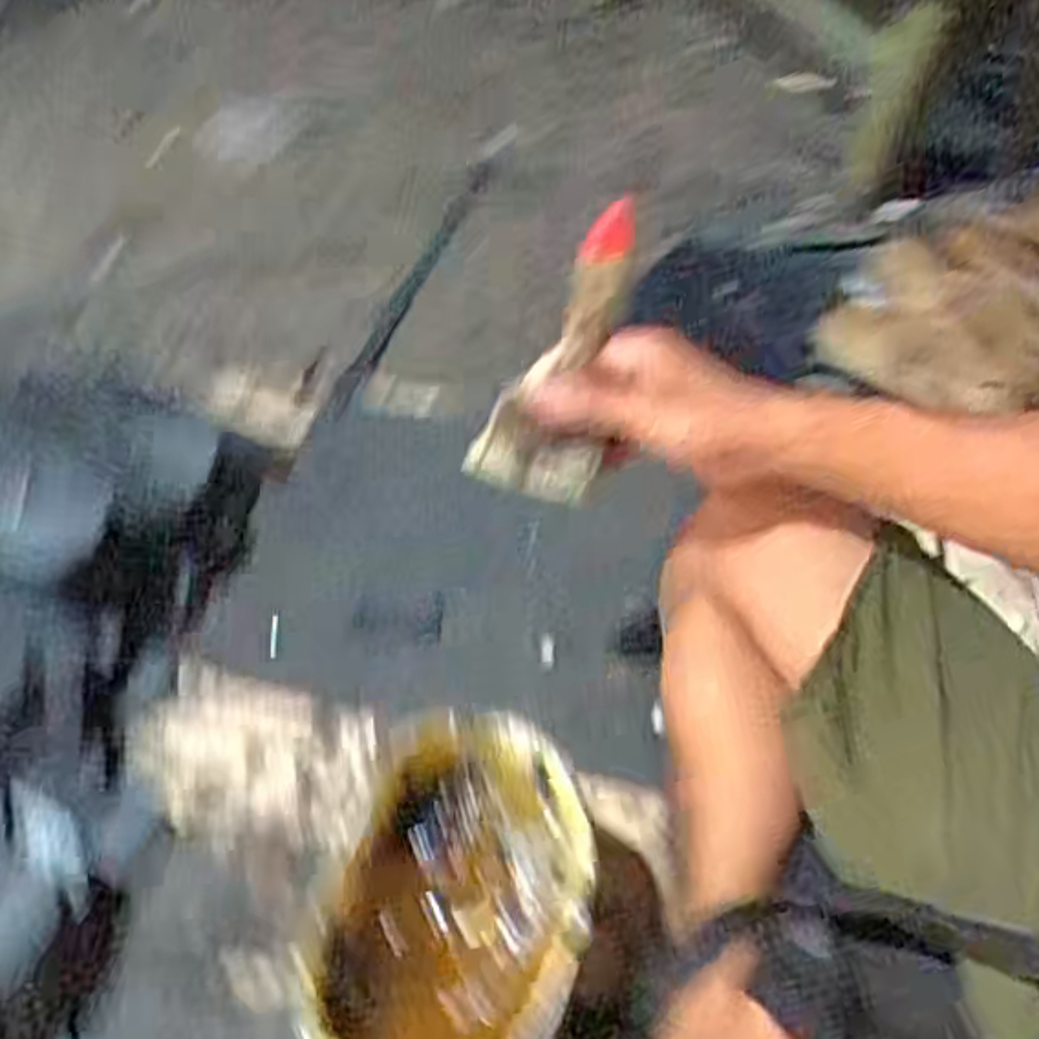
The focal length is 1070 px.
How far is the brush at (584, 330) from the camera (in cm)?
59.4
